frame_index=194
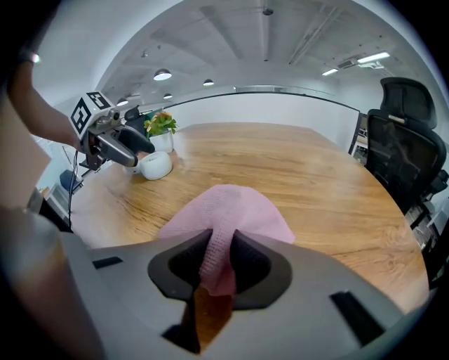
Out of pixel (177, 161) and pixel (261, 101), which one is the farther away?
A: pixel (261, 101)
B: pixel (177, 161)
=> A: pixel (261, 101)
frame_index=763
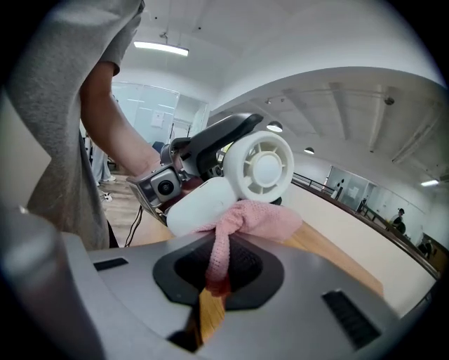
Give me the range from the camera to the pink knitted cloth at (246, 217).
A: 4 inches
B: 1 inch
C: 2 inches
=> A: 4 inches
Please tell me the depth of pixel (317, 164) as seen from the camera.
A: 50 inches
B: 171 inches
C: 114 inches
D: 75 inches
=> B: 171 inches
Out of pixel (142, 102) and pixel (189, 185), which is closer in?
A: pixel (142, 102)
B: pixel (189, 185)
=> B: pixel (189, 185)
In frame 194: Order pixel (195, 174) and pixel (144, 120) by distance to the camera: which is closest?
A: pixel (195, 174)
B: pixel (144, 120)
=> A: pixel (195, 174)
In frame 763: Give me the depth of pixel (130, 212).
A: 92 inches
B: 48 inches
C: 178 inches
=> B: 48 inches
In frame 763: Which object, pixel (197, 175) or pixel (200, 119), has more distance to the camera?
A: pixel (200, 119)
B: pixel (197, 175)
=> A: pixel (200, 119)
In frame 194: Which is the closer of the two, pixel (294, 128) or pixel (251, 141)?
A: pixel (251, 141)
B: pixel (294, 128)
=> A: pixel (251, 141)
